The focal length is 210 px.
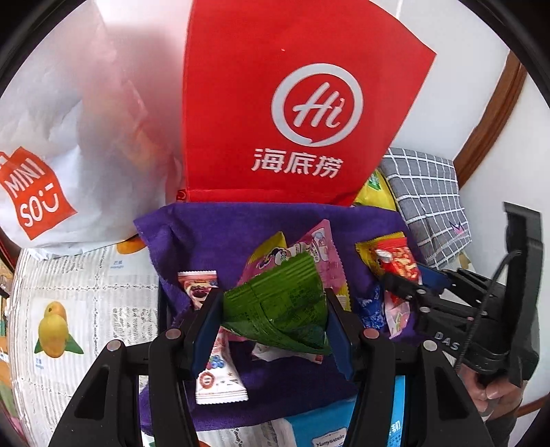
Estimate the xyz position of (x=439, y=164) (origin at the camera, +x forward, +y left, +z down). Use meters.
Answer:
(0.357, -0.396, -0.175)

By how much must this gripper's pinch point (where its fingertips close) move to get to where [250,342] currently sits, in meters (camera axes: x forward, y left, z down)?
(0.043, 0.018, 0.058)

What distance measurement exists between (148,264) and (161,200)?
0.228 feet

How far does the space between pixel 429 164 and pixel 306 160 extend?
0.351 m

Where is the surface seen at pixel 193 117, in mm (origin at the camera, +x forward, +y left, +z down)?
(139, 61, -96)

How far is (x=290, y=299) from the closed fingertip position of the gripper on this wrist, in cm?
3.5

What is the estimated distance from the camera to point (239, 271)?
215 millimetres

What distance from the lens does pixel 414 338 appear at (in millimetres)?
204

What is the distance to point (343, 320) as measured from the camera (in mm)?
87

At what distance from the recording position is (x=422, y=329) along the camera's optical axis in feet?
0.361

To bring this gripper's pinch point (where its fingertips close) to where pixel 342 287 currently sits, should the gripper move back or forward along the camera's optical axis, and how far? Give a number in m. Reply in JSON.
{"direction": "forward", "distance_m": 0.029}

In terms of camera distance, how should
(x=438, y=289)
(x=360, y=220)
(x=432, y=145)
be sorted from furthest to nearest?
(x=432, y=145)
(x=360, y=220)
(x=438, y=289)

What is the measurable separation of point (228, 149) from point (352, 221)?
0.187 metres

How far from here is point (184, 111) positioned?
5.26 inches

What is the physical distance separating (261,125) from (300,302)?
14.2 centimetres

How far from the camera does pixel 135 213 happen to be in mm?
179

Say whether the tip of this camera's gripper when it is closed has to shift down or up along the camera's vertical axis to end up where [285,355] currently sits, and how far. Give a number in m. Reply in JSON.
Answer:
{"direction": "down", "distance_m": 0.071}

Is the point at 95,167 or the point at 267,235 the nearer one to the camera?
the point at 95,167

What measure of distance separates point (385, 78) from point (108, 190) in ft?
0.857

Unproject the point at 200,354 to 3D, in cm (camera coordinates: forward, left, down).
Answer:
(7.4, 2.9, 4.7)

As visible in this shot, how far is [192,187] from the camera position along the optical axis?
202 mm

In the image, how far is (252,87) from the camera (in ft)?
0.421

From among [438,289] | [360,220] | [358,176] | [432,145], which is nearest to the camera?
[438,289]

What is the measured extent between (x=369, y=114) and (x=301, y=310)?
0.606 ft

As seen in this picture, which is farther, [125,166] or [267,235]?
[267,235]

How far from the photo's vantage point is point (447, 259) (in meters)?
0.274

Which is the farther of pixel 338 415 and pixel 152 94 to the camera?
pixel 152 94
